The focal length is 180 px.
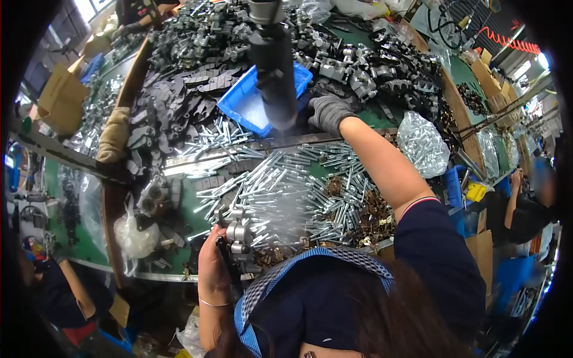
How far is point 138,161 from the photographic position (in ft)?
1.169

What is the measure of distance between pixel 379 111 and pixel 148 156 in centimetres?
65.9

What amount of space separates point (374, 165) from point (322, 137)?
16.2 centimetres

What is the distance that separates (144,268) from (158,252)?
0.083m

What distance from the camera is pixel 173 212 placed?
37.1 cm

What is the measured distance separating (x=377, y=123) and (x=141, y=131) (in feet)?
2.073

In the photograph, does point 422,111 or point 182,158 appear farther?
point 422,111

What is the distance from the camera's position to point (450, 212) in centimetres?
42.3

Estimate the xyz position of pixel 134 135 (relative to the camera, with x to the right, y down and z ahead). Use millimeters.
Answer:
(-398, -111, 343)

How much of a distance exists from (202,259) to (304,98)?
0.425m

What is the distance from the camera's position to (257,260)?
361 mm

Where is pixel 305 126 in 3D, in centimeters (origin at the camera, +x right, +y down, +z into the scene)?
(4.2, -12.3, 42.3)

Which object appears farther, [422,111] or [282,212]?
[422,111]

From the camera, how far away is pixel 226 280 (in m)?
0.256

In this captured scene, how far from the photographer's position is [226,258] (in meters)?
0.248

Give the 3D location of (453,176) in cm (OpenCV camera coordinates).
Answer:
(53.0, -0.8, 40.8)

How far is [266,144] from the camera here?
1.355 ft

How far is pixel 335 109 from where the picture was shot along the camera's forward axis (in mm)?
332

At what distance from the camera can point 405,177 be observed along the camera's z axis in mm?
256

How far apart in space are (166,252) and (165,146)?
26.3 cm

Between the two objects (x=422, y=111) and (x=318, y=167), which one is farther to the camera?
(x=422, y=111)
